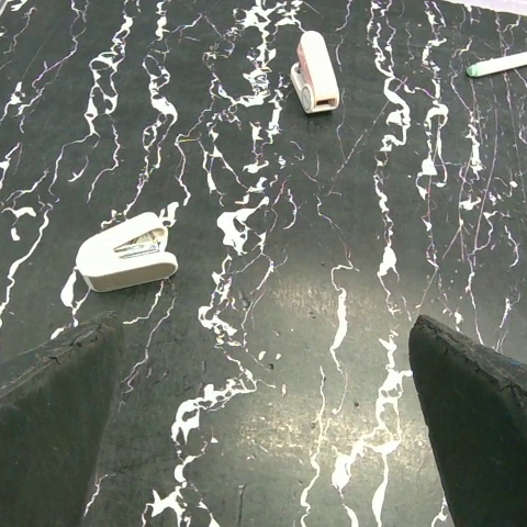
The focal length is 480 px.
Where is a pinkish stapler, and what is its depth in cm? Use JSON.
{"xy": [316, 73], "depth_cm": 41.3}
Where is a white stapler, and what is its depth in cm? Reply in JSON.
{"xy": [127, 254], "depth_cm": 33.0}
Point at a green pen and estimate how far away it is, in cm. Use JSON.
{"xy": [512, 62], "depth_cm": 50.0}
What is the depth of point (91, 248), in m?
0.326
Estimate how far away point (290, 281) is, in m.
0.361
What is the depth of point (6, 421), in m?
0.083
